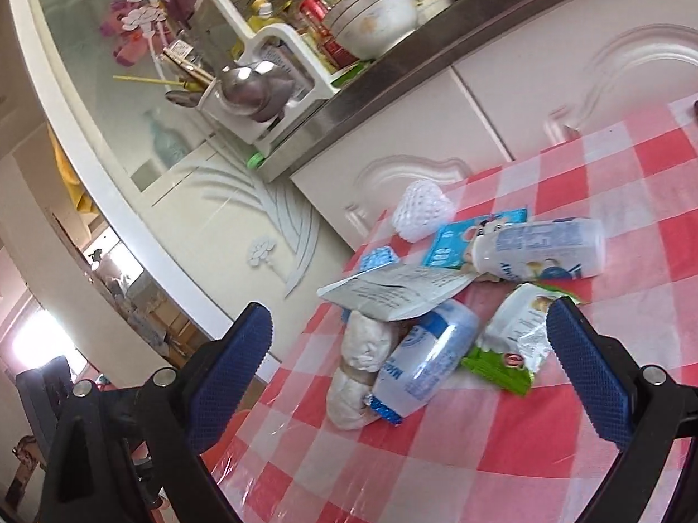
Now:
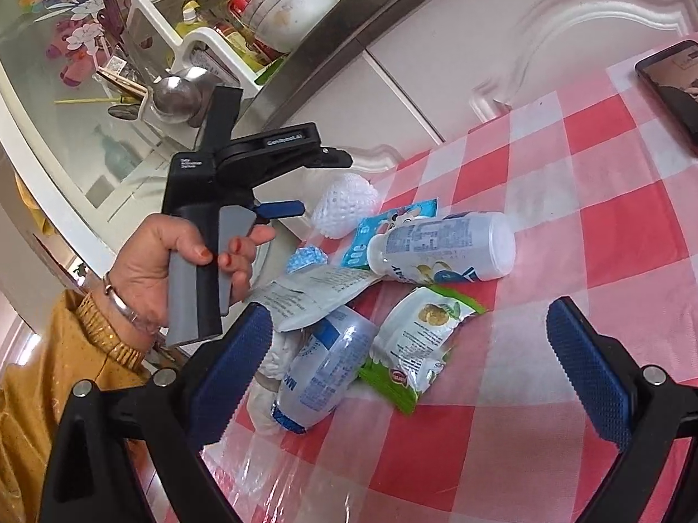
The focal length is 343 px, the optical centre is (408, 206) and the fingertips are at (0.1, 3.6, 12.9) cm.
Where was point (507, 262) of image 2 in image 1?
[602, 262]
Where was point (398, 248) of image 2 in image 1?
[509, 246]
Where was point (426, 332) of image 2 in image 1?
[541, 319]
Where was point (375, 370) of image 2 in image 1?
[484, 357]
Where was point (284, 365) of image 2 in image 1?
[381, 356]
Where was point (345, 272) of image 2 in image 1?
[438, 271]
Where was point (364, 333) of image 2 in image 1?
[469, 324]
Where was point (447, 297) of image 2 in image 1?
[552, 291]
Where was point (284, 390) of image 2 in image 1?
[386, 380]
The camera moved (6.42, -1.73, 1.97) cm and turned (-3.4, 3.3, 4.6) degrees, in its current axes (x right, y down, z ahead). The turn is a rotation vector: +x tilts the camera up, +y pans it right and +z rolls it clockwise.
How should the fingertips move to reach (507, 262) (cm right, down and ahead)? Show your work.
In image 1: (602, 262)
Lens distortion: too large to triangulate
Depth ≈ 19.0 cm
Right of the camera ≈ 5.7 cm
Down from the camera ≈ 3.2 cm
Offset = (right, down, depth) − fingertips = (5.7, 3.2, 19.0) − (0.1, 3.6, 12.9) = (5.6, -0.4, 6.1) cm
Between the fingers? no
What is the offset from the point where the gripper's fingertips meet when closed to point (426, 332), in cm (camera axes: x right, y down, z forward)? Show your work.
In image 1: (541, 319)
Lens distortion: too large to triangulate
Depth ≈ 17.4 cm
Right of the camera ≈ 1.0 cm
Down from the camera ≈ 6.7 cm
Offset = (right, down, depth) − fingertips = (1.0, 6.7, 17.4) − (0.1, 3.6, 12.9) = (0.9, 3.1, 4.5) cm
Between the fingers? no
